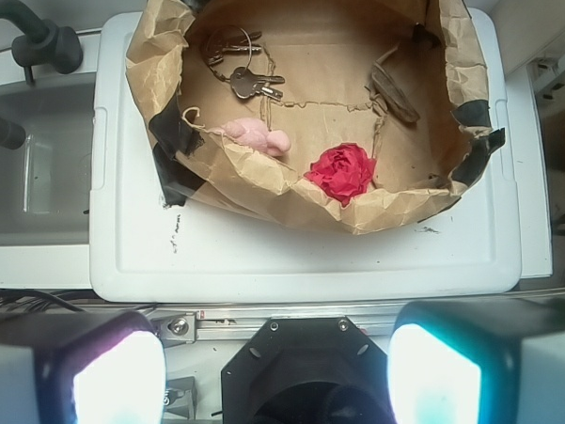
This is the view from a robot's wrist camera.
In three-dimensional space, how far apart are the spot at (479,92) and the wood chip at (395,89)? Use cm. ~9.9cm
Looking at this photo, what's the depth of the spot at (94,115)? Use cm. That's 30.0cm.
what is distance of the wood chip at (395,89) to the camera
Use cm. The wood chip at (395,89) sits about 29.2cm away.
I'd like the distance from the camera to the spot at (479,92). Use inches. 8.0in, roughly.
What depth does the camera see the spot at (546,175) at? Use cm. The depth is 30.4cm.
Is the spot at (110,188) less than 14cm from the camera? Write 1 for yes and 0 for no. 0
